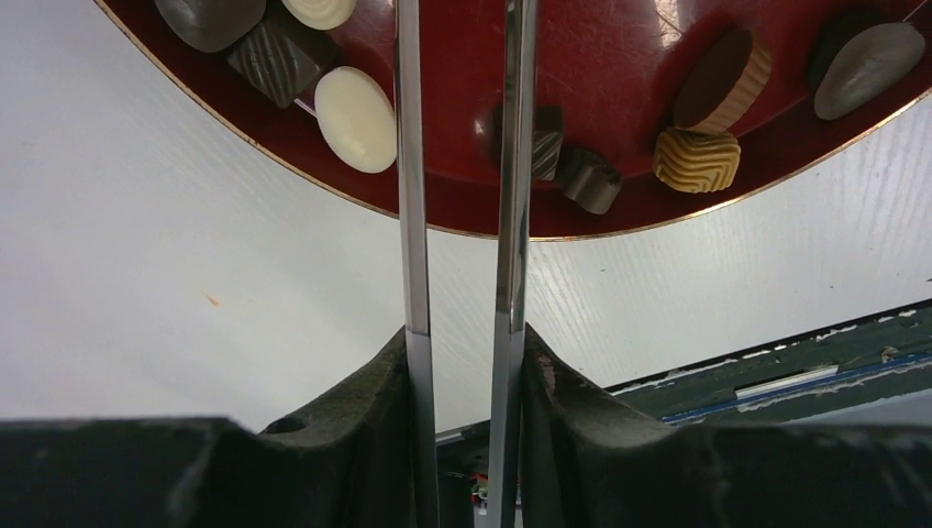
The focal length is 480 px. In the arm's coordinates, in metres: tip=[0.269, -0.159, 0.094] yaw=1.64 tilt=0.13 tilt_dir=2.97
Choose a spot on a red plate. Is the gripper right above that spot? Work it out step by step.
Red plate: at (619, 46)
Spot straight below the gripper: (462, 193)
Gap right in the image ~ 0.058 m
Gap up in the image ~ 0.056 m
Image right, in the arm's axes = (cos(yaw), sin(yaw)) = (cos(1.64), sin(1.64)) = (-0.069, 0.998)
Image up, in the arm's axes = (-sin(yaw), cos(yaw)) = (-0.998, -0.069)
Move = gap right * image right + gap up * image up = 0.058 * (-0.069, 0.998) + 0.056 * (-0.998, -0.069) = (-0.060, 0.054) m
Target = tip + move = (0.269, -0.159) + (-0.060, 0.054) = (0.209, -0.105) m
Length of the move = sqrt((-0.060)**2 + 0.054**2) = 0.081 m
Lined up (within 0.02 m)? 0.081 >= 0.02, so no
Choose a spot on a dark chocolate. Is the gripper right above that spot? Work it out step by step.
Dark chocolate: at (587, 175)
Spot straight below the gripper: (462, 193)
Gap right in the image ~ 0.049 m
Gap up in the image ~ 0.013 m
Image right, in the arm's axes = (cos(yaw), sin(yaw)) = (cos(1.64), sin(1.64)) = (-0.069, 0.998)
Image up, in the arm's axes = (-sin(yaw), cos(yaw)) = (-0.998, -0.069)
Move = gap right * image right + gap up * image up = 0.049 * (-0.069, 0.998) + 0.013 * (-0.998, -0.069) = (-0.016, 0.048) m
Target = tip + move = (0.269, -0.159) + (-0.016, 0.048) = (0.253, -0.111) m
Length of the move = sqrt((-0.016)**2 + 0.048**2) = 0.051 m
Lined up (within 0.02 m)? 0.051 >= 0.02, so no
